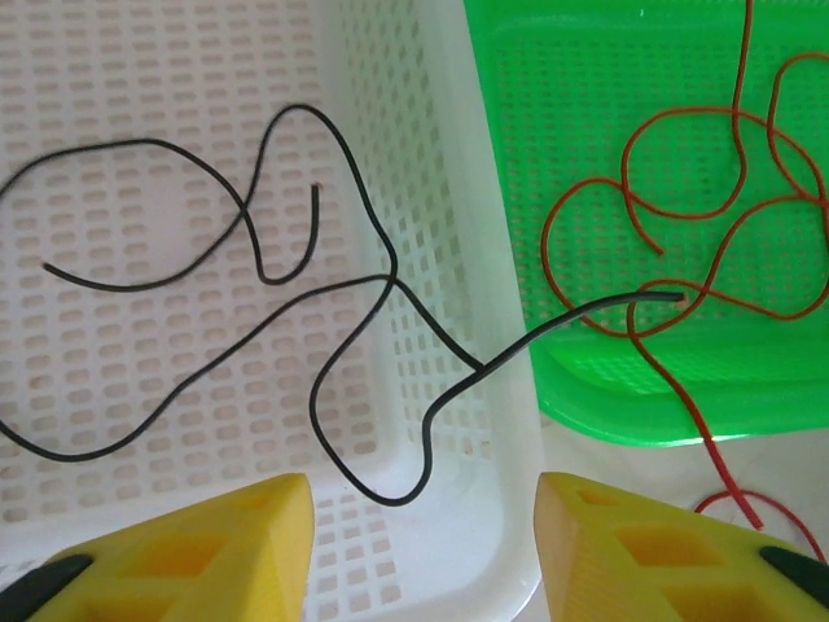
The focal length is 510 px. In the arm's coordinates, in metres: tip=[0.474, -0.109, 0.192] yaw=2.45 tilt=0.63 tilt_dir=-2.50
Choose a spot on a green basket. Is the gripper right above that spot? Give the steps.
Green basket: at (597, 78)
Where the gripper would land: (368, 435)
Gap right in the picture ≈ 0.132 m
Gap up in the picture ≈ 0.199 m
Picture right, in the arm's axes = (cos(yaw), sin(yaw)) = (cos(2.45), sin(2.45)) = (-0.770, 0.638)
Picture up, in the arm's axes = (-sin(yaw), cos(yaw)) = (-0.638, -0.770)
Move = gap right × picture right + gap up × picture up = 0.132 × (-0.770, 0.638) + 0.199 × (-0.638, -0.770) = (-0.229, -0.069) m
Target = tip + move = (0.474, -0.109) + (-0.229, -0.069) = (0.245, -0.178) m
Length of the move = √((-0.229)² + (-0.069)²) = 0.239 m
Lined up (within 0.02 m)? 0.239 ≥ 0.02, so no
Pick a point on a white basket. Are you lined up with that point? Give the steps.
White basket: at (130, 104)
Where the gripper would land: (368, 435)
Gap right in the picture ≈ -0.119 m
Gap up in the picture ≈ 0.162 m
Picture right, in the arm's axes = (cos(yaw), sin(yaw)) = (cos(2.45), sin(2.45)) = (-0.770, 0.638)
Picture up, in the arm's axes = (-sin(yaw), cos(yaw)) = (-0.638, -0.770)
Move = gap right × picture right + gap up × picture up = -0.119 × (-0.770, 0.638) + 0.162 × (-0.638, -0.770) = (-0.012, -0.201) m
Target = tip + move = (0.474, -0.109) + (-0.012, -0.201) = (0.462, -0.310) m
Length of the move = √((-0.012)² + (-0.201)²) = 0.201 m
Lined up (within 0.02 m)? 0.201 ≥ 0.02, so no
